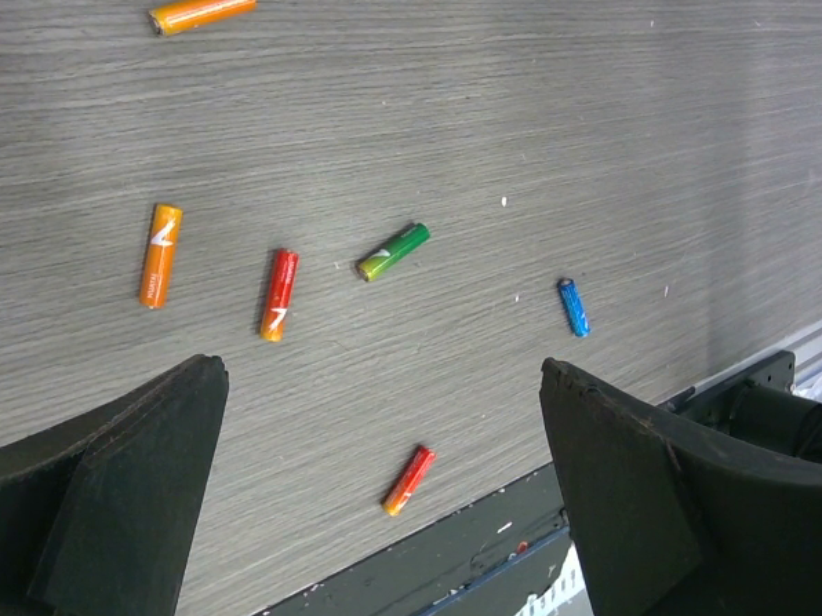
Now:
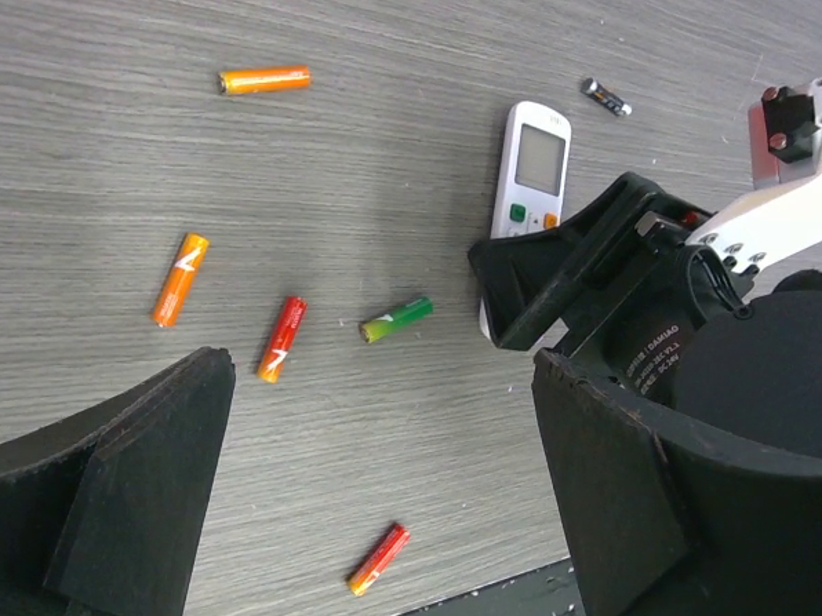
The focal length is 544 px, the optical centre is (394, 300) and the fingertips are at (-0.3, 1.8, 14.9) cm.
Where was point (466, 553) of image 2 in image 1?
[490, 457]
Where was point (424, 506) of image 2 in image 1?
[444, 425]
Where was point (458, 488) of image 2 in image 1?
[476, 402]
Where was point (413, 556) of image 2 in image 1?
[440, 470]
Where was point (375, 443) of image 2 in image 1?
[390, 376]
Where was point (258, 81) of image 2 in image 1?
[197, 14]
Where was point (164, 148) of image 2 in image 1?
[108, 112]
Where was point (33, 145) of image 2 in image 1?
out of view
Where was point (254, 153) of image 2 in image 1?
[210, 99]
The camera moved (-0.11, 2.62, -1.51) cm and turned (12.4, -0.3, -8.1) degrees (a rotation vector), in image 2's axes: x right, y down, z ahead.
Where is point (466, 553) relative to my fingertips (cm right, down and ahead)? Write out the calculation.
Match in image 1: (490, 457)
Lens distortion: small
Corrected for the turn = (490, 457) rotated by (-12.4, 0.3, 8.1) degrees = (468, 609)
Parallax in y = 609 - 553 = 56 px
Pixels from centre = 609 - 300 = 309 px
Depth = (focal length * move down - pixels from centre * move ahead) / parallax = (544 * 2.62 - 309 * (-1.51)) / 56 = (1425.28 - (-466.59)) / 56 = 1891.87 / 56 = 33.8 cm
Right of the camera: about 4.6 cm
Down from the camera: about 15.9 cm
Offset = (right, down, depth) - fingertips = (4.6, 15.9, 33.8) - (-0.3, 1.8, 14.9) = (4.9, 14.1, 18.9) cm
Between the fingers? no
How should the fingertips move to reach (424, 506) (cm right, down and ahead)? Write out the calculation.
Match in image 1: (444, 425)
Lens distortion: small
Corrected for the turn = (444, 425) rotated by (-12.4, 0.3, 8.1) degrees = (423, 564)
Parallax in y = 564 - 506 = 58 px
Pixels from centre = 564 - 300 = 264 px
Depth = (focal length * move down - pixels from centre * move ahead) / parallax = (544 * 2.62 - 264 * (-1.51)) / 58 = (1425.28 - (-398.64)) / 58 = 1823.92 / 58 = 31.4 cm
Right of the camera = (x - centre x) * depth / focal length = (424 - 394) * 31.4 / 544 = 1.7 cm
Down from the camera = (y - centre y) * depth / focal length = (506 - 300) * 31.4 / 544 = 11.9 cm
Offset = (right, down, depth) - fingertips = (1.7, 11.9, 31.4) - (-0.3, 1.8, 14.9) = (2.0, 10.1, 16.5) cm
Between the fingers? no
